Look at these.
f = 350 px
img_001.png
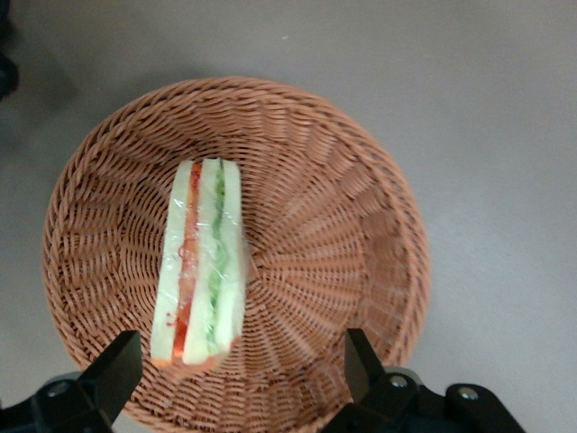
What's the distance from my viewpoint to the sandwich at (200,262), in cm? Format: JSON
{"answer_cm": 22.0}
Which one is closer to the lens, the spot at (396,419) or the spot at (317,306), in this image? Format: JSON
{"answer": "spot at (396,419)"}
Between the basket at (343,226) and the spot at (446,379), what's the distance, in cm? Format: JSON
{"answer_cm": 17.9}
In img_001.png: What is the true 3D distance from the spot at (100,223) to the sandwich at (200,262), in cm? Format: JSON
{"answer_cm": 12.5}
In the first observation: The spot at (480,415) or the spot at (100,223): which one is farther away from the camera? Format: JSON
{"answer": "spot at (100,223)"}
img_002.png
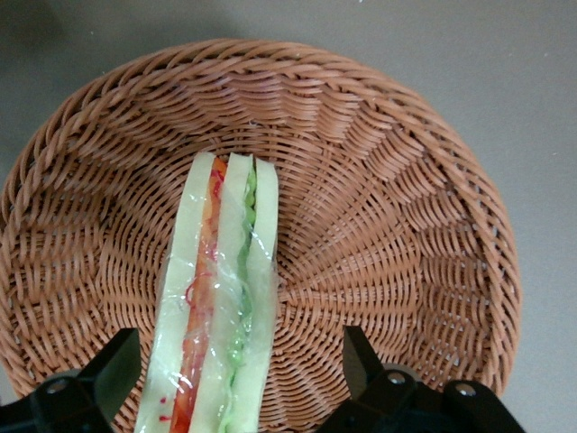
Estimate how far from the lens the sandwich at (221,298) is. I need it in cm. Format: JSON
{"answer_cm": 15.2}
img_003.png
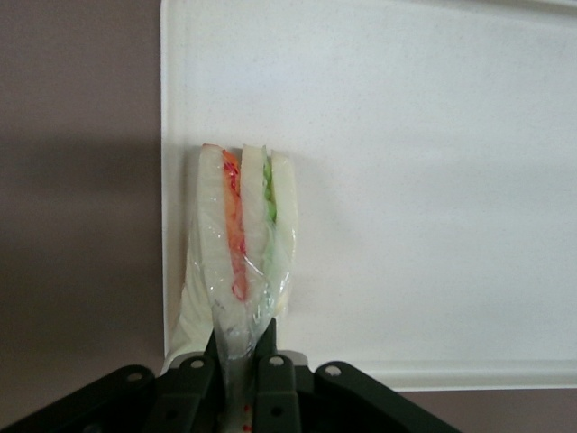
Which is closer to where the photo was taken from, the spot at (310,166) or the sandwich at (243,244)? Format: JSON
{"answer": "sandwich at (243,244)"}
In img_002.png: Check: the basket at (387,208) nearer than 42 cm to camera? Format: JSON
{"answer": true}
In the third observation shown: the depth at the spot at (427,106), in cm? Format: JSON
{"answer_cm": 21.6}
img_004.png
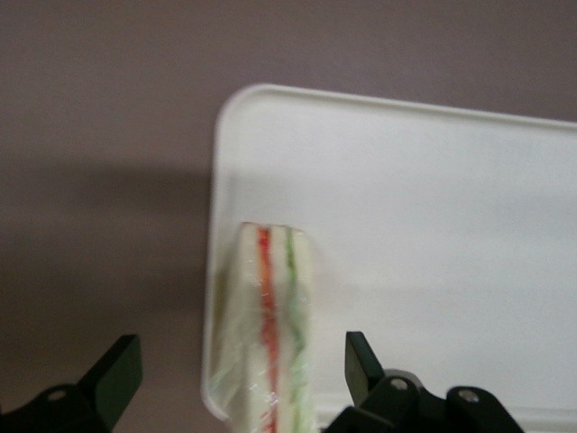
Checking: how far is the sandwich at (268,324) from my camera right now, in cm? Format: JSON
{"answer_cm": 22.8}
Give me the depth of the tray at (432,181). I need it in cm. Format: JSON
{"answer_cm": 27.1}
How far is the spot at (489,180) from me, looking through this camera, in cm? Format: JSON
{"answer_cm": 27.4}
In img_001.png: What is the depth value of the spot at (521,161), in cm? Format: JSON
{"answer_cm": 29.2}
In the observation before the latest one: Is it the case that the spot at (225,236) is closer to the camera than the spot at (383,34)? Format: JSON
{"answer": true}
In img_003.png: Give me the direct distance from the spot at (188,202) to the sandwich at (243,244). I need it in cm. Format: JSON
{"answer_cm": 7.1}
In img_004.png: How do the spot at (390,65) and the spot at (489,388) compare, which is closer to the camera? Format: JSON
{"answer": "spot at (390,65)"}
